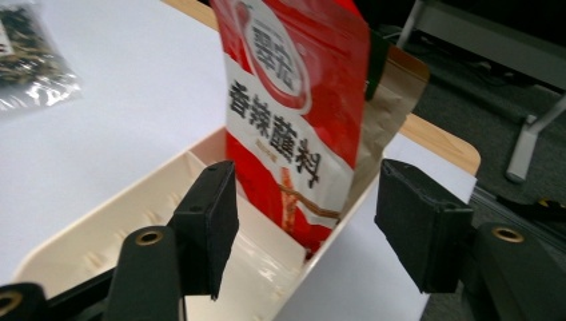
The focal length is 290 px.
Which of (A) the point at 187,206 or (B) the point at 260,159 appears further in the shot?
(B) the point at 260,159

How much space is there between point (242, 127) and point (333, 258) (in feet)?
0.463

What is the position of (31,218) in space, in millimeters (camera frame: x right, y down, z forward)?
(-217, 50, 249)

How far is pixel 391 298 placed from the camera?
245 mm

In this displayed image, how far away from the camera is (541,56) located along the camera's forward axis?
4.073ft

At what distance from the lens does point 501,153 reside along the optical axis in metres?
1.321

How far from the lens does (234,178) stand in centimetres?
9.3

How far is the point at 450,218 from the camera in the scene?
6.8 cm

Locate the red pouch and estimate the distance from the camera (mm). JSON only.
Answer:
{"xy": [294, 127], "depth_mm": 174}

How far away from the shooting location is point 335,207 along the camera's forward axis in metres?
0.167

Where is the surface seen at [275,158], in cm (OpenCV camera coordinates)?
(-0.5, -0.1, 20.3)

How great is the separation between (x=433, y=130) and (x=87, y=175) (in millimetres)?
422

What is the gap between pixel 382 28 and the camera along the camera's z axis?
1.908 metres

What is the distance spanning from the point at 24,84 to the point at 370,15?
2027 millimetres

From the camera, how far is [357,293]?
0.801 feet

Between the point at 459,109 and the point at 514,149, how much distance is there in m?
0.309

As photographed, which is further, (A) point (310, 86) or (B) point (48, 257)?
(B) point (48, 257)

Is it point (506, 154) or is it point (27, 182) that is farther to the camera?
point (506, 154)
